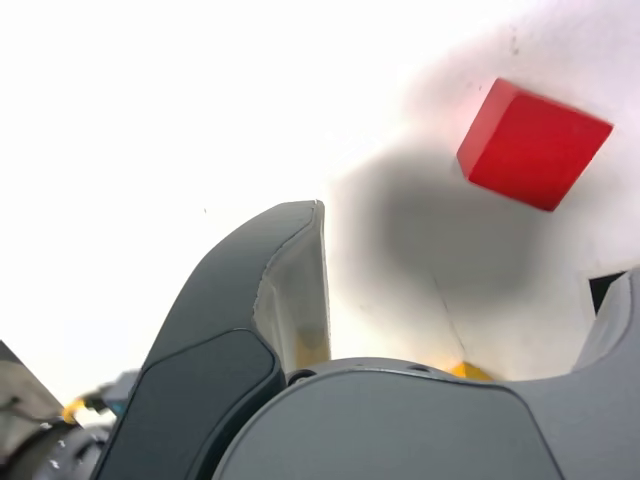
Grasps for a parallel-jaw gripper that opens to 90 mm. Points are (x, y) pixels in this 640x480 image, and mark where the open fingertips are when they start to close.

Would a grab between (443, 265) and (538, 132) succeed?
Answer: No

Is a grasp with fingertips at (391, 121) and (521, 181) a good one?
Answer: No

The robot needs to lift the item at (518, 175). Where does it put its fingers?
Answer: [[468, 208], [587, 49]]

